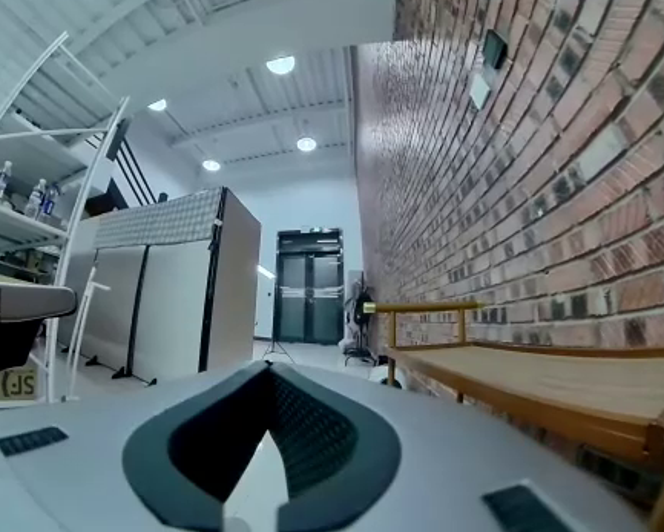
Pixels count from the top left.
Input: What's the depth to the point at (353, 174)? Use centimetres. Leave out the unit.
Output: 649.9
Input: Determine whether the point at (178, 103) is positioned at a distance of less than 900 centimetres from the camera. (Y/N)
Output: Y.
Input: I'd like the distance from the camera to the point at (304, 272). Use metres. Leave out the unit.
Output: 6.285
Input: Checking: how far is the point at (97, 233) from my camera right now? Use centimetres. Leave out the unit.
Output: 190.6
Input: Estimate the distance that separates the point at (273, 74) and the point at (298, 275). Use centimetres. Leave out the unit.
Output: 500.7
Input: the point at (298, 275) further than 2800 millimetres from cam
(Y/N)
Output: Y.
